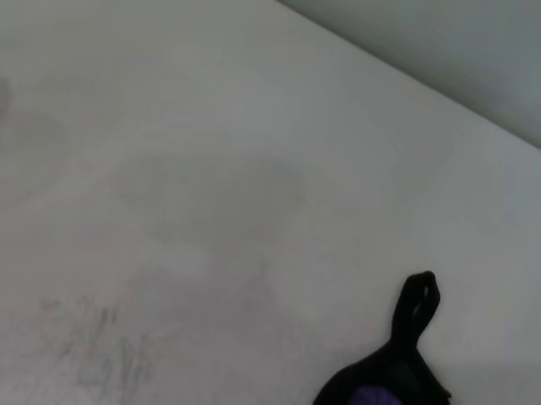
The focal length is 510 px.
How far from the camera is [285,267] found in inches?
10.83

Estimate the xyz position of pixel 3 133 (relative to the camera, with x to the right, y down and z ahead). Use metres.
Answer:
(-0.167, -0.043, 0.317)

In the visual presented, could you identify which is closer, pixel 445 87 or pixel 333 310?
pixel 333 310

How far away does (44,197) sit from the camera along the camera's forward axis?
29.3 cm

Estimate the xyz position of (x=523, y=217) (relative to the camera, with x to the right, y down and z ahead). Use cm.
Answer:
(14.4, 0.8, 30.0)

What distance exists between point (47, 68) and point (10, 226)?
12.4 cm

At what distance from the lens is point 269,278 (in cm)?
27.1

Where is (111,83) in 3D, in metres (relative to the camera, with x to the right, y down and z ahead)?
(-0.110, -0.081, 0.344)

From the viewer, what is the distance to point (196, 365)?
0.803ft

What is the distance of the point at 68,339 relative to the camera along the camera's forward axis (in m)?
0.249

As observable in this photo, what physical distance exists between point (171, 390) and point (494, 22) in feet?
0.931

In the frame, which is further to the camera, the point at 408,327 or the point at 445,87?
the point at 445,87

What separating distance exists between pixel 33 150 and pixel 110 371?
14.8 cm

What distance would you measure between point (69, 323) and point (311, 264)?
0.125 metres

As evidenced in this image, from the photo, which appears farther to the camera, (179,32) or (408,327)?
(179,32)

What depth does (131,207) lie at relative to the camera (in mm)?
292

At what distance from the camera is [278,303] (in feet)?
0.865

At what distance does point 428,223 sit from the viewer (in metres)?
0.295

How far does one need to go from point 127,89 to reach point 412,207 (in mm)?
200

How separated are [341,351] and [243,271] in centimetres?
6.5

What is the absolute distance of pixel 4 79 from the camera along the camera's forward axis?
0.342m
